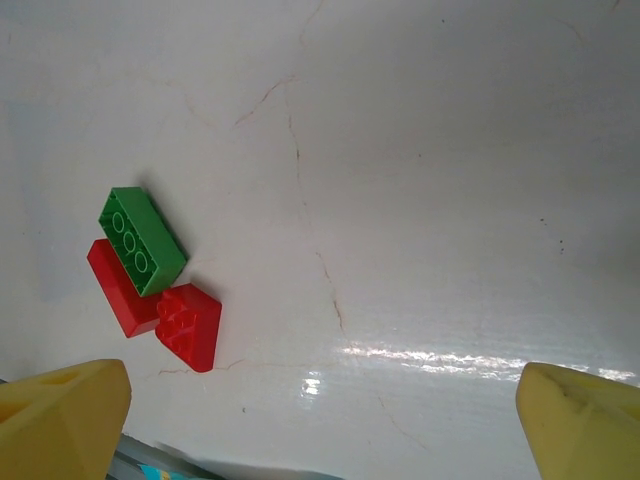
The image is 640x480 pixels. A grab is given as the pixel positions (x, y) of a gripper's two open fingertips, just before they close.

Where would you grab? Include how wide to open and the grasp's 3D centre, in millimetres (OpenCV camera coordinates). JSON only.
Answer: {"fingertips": [[183, 372], [205, 264]], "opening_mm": 80, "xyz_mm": [-76, 50, 240]}

